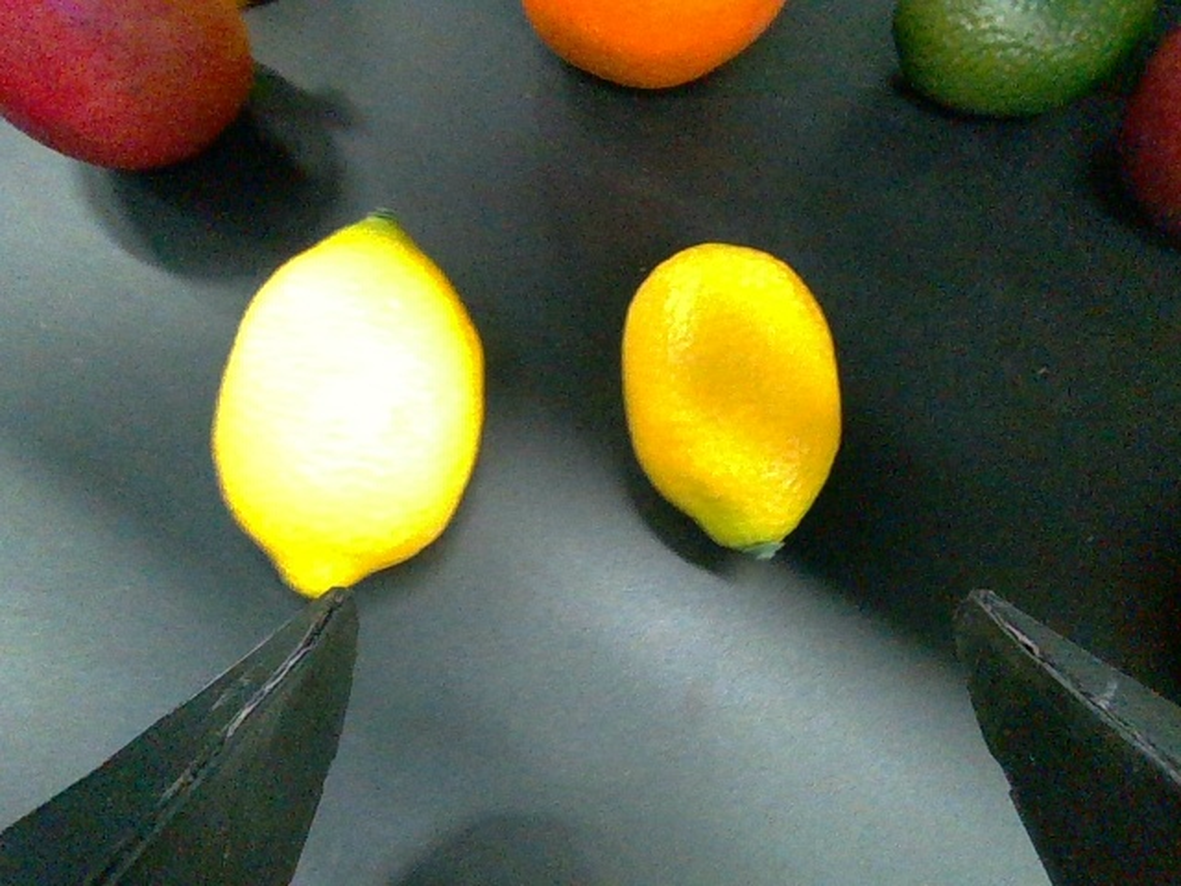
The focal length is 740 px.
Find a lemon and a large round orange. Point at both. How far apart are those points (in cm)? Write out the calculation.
Lemon: pixel (351, 397), depth ≈ 15.8 cm
Large round orange: pixel (654, 45), depth ≈ 22.3 cm
Difference across the image ≈ 13.3 cm
Depth difference = 22.3 - 15.8 = 6.5 cm
Distance = √(difference across the image² + depth difference²) = √(13.3² + 6.5²) = 14.8 cm
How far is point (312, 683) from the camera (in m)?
0.085
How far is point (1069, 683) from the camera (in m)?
0.079
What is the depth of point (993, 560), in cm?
20.8
